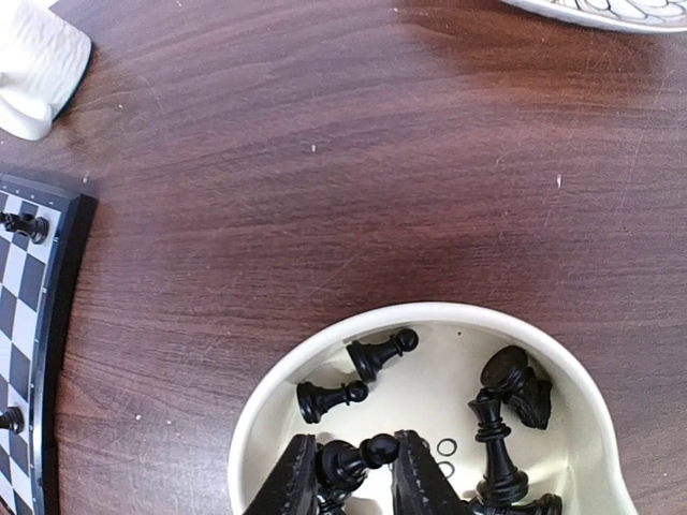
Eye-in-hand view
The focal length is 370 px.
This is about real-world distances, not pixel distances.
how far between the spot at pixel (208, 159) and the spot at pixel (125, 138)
7.4 cm.
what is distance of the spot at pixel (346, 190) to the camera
15.1 cm.
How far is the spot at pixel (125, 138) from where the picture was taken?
18.8 cm.
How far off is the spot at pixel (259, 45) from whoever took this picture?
17.7 cm.
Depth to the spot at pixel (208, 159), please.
16.9 cm.
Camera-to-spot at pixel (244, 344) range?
14.9 cm.
